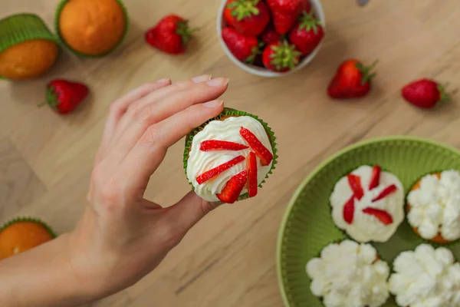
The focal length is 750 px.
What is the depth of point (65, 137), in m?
0.685
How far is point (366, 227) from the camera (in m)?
0.628
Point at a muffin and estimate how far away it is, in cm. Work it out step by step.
Pixel: (229, 156)
Edges: (193, 189), (266, 123)
Size in pixels = sqrt((266 - 193)^2 + (189 - 123)^2) = 98 px
Actual size ≈ 6.6 cm
Distance = focal length * actual size / size in pixels = 750 * 6.6 / 98 = 50.5 cm
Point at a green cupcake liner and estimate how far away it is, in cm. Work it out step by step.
Pixel: (218, 118)
Edges: (185, 139), (276, 144)
Size in pixels = sqrt((276 - 185)^2 + (144 - 139)^2) = 91 px
Actual size ≈ 6.5 cm
Distance = focal length * actual size / size in pixels = 750 * 6.5 / 91 = 53.6 cm
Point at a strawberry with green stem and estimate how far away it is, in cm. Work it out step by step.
Pixel: (170, 34)
Edges: (146, 39), (197, 29)
Size in pixels = sqrt((197 - 146)^2 + (39 - 29)^2) = 52 px
Actual size ≈ 4.6 cm
Distance = focal length * actual size / size in pixels = 750 * 4.6 / 52 = 66.3 cm
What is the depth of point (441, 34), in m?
0.666
